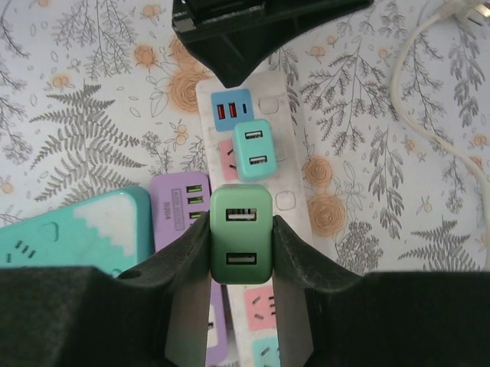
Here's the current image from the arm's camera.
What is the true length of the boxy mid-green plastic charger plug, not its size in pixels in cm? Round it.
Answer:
4 centimeters
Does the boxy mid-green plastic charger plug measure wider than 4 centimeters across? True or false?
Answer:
False
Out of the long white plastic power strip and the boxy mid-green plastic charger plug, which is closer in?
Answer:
The boxy mid-green plastic charger plug
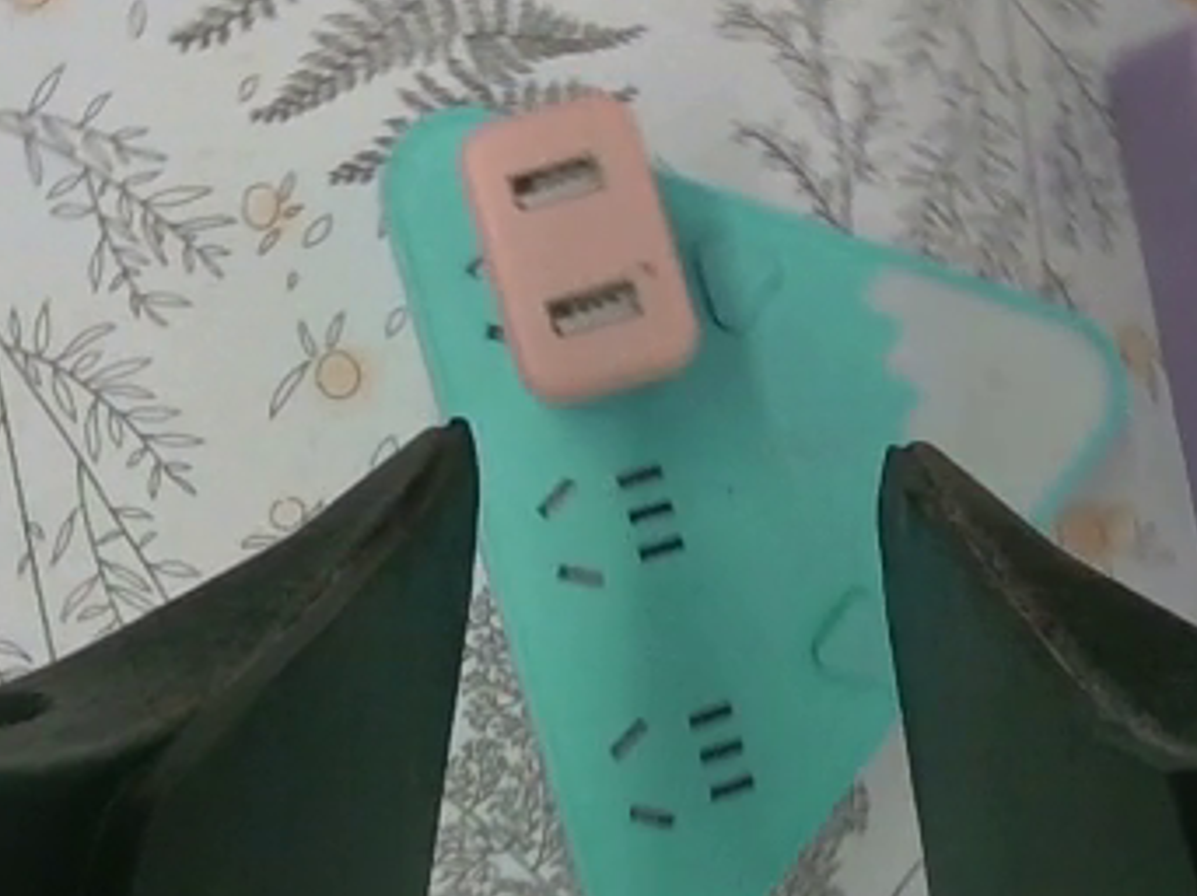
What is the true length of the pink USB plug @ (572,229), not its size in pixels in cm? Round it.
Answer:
4 centimeters
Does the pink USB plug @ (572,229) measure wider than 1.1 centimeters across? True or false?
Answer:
True
